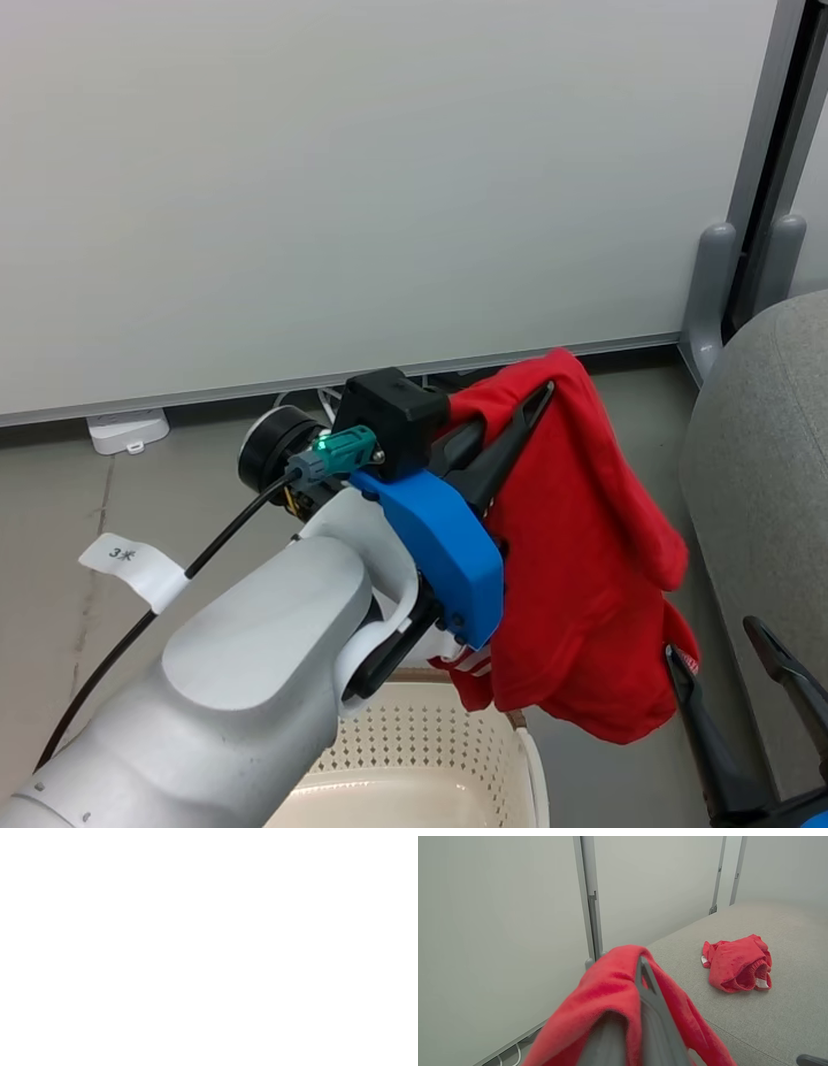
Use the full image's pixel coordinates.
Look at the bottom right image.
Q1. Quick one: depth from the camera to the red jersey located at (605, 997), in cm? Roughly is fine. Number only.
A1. 8

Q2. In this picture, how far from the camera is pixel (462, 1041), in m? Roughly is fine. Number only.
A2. 0.61

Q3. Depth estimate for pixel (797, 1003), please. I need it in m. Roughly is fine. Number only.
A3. 0.40

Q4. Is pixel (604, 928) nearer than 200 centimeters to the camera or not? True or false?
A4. True.

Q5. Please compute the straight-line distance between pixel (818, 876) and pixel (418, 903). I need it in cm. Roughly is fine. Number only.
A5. 160

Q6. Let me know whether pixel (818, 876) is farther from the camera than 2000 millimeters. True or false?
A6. False.

